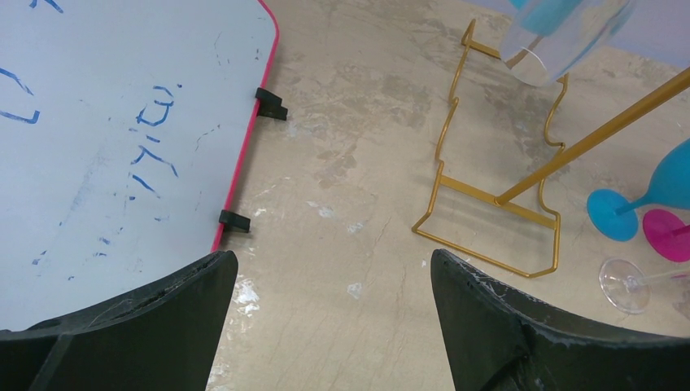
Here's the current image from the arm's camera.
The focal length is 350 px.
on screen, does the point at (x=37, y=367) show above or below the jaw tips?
Below.
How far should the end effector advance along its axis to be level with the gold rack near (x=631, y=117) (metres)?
About 0.124 m.
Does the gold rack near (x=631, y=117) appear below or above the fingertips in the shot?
Above.
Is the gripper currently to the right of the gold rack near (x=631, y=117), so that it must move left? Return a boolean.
False
